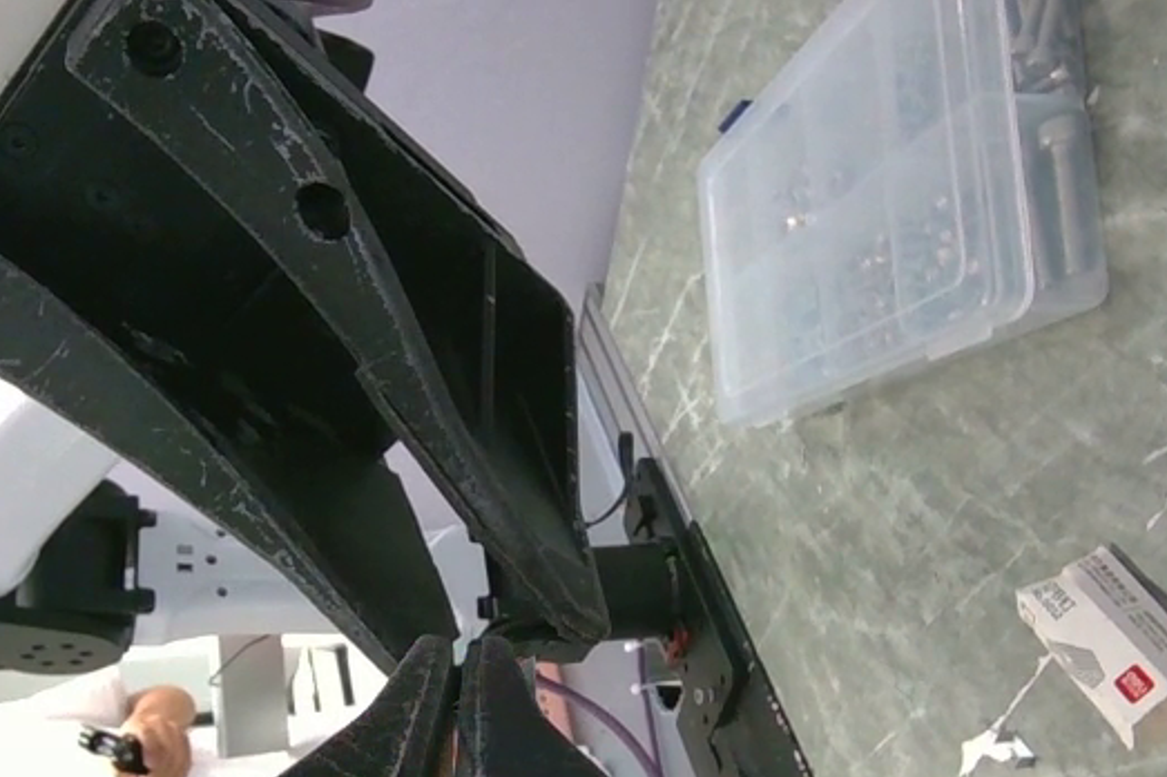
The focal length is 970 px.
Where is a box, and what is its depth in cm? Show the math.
Position in the image: (1127, 655)
Opposite edges: (1077, 682), (1163, 611)
Size in pixels = sqrt((1163 - 1077)^2 + (682 - 611)^2) = 112 px
Physical size ≈ 3.1 cm
Distance from the camera = focal length * physical size / size in pixels = 970 * 3.1 / 112 = 26.8 cm
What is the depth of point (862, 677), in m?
0.442
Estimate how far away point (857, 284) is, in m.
0.353
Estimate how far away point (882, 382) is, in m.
0.413
